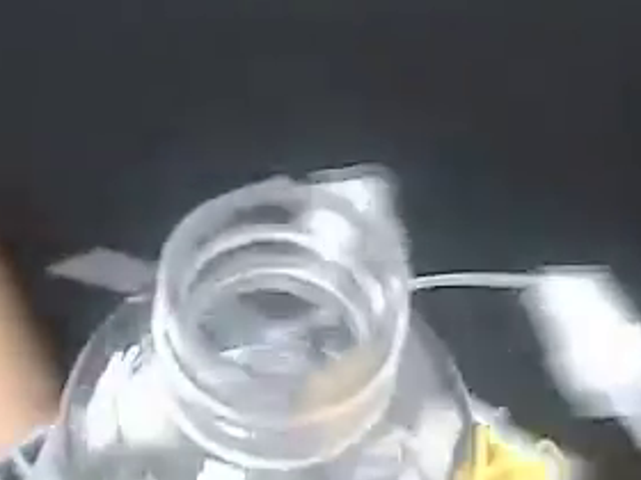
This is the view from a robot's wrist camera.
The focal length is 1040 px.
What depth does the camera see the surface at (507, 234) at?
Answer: Somewhere near 14.1 inches.
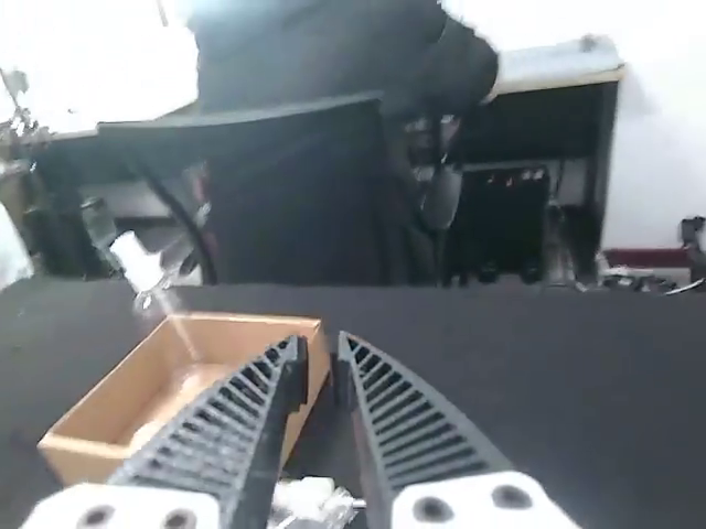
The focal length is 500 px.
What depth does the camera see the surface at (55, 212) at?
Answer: Somewhere near 75.9 inches.
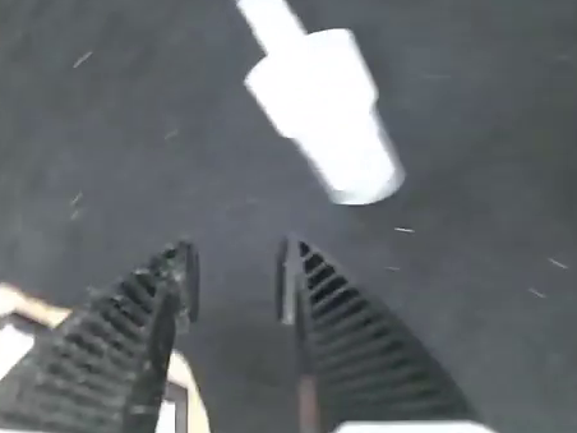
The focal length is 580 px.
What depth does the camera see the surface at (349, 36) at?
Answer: Somewhere near 5.8 inches.
